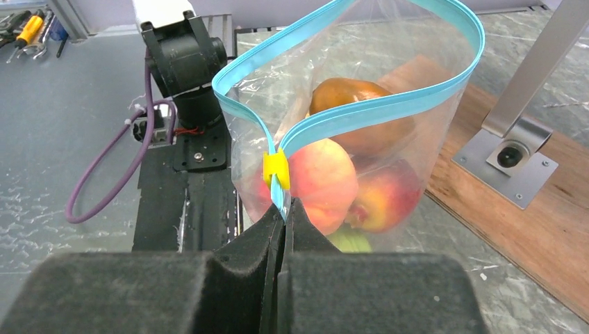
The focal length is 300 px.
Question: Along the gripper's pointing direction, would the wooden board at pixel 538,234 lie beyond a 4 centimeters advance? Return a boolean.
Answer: true

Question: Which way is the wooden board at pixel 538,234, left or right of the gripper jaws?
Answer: right

